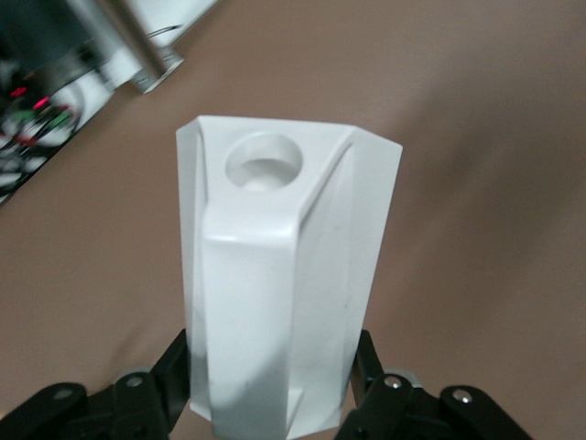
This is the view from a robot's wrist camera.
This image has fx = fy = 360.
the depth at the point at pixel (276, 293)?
about 3.5 inches
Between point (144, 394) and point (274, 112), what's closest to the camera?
point (144, 394)
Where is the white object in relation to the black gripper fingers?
The white object is between the two black gripper fingers.
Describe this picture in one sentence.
Two black gripper fingers hold a white, angular object with a round recess near one end, above a plain brown surface, with wires and electronics in the top left corner.
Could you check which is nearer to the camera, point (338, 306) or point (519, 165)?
point (338, 306)
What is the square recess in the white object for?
The recess is round, not square, and its purpose isn't clear.
